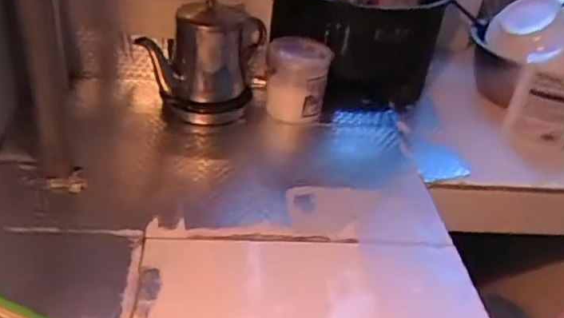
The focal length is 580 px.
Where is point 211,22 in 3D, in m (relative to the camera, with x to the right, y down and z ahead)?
(-0.087, -0.167, 0.708)

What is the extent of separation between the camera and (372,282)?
57.2 centimetres

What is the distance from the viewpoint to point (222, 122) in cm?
77.3

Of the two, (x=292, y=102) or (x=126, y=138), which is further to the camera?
(x=292, y=102)

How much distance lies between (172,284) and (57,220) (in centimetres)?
15.5

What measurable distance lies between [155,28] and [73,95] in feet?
0.62

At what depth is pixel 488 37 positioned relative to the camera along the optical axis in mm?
856

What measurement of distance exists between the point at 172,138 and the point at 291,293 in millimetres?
295

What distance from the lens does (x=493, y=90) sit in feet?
2.84

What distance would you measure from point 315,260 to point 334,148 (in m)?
0.27

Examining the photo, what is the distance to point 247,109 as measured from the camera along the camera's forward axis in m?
0.77

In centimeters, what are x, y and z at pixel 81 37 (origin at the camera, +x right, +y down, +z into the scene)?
(-28.3, -17.1, 81.0)

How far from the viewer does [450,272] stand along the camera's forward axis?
590mm

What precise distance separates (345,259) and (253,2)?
22.19 inches

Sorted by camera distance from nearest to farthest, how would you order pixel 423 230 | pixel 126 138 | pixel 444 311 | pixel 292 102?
pixel 444 311
pixel 423 230
pixel 126 138
pixel 292 102

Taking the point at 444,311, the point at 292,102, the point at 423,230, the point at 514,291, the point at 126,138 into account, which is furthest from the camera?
the point at 514,291

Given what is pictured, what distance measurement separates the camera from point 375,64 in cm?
94.1

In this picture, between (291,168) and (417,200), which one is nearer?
(417,200)

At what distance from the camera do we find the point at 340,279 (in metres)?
0.56

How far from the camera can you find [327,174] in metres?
0.82

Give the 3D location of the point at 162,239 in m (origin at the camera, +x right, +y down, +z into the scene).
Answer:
(-0.121, 0.081, 0.577)

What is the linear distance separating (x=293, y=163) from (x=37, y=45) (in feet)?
1.19
